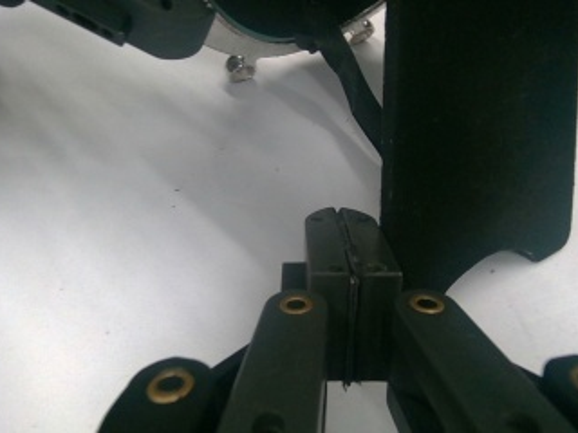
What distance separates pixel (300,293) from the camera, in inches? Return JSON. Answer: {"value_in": 2.7}
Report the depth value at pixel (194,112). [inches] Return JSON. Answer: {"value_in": 6.1}
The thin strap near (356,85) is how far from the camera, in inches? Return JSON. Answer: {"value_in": 5.4}
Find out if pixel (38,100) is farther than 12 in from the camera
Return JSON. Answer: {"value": false}
